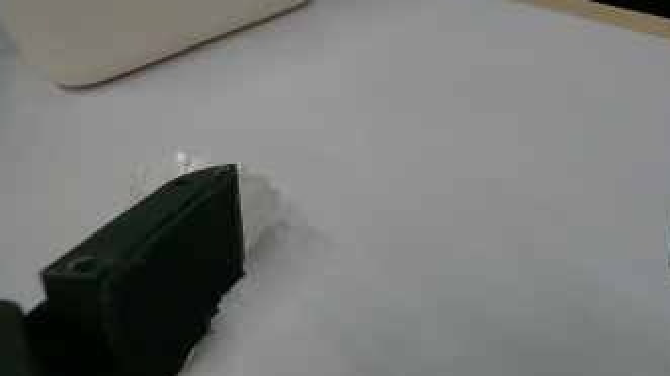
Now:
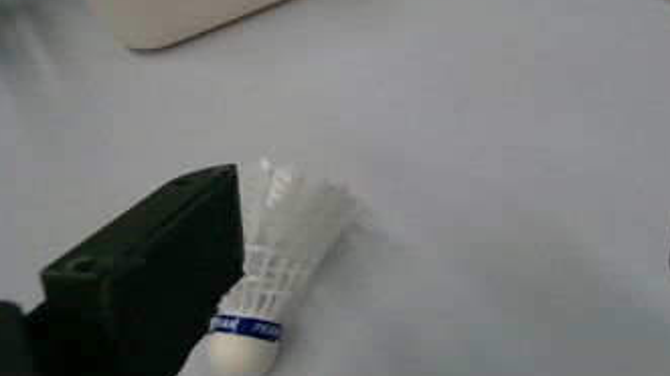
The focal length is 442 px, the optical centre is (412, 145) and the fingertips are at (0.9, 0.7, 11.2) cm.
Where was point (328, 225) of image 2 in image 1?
[260, 223]
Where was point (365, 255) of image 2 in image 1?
[293, 251]
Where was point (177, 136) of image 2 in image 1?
[108, 160]
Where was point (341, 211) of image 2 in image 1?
[270, 211]
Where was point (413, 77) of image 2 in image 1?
[346, 94]
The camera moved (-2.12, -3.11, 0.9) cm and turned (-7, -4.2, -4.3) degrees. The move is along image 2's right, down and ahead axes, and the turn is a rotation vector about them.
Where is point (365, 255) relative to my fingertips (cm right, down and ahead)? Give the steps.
In image 1: (293, 251)
Lens distortion: small
Corrected for the turn = (293, 251) rotated by (7, 4.2, 4.3) degrees = (324, 186)
Parallax in y = 186 - 255 = -69 px
Pixels from centre = 186 - 145 = 41 px
Depth = (focal length × move down - pixels from centre × move ahead) / parallax = (442 × (-3.11) - 41 × 0.9) / (-69) = (-1374.62 - 36.9) / (-69) = -1411.52 / (-69) = 20.5 cm
Right of the camera = (x - centre x) × depth / focal length = (365 - 412) × 20.5 / 442 = -2.2 cm
Down from the camera = (y - centre y) × depth / focal length = (255 - 145) × 20.5 / 442 = 5.1 cm
Offset = (right, down, depth) - fingertips = (-2.2, 5.1, 20.5) - (0.9, 0.7, 11.2) = (-3.1, 4.4, 9.3) cm
Would closing now pinch that exact spot? no
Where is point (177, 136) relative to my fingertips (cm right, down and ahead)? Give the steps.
In image 1: (108, 160)
Lens distortion: small
Corrected for the turn = (108, 160) rotated by (7, 4.2, 4.3) degrees = (154, 86)
Parallax in y = 86 - 136 = -50 px
Pixels from centre = 86 - 145 = -59 px
Depth = (focal length × move down - pixels from centre × move ahead) / parallax = (442 × (-3.11) - (-59) × 0.9) / (-50) = (-1374.62 - (-53.1)) / (-50) = -1321.52 / (-50) = 26.4 cm
Right of the camera ≈ -14.2 cm
Down from the camera ≈ -0.5 cm
Offset = (right, down, depth) - fingertips = (-14.2, -0.5, 26.4) - (0.9, 0.7, 11.2) = (-15.1, -1.2, 15.2) cm
Would closing now pinch that exact spot? no
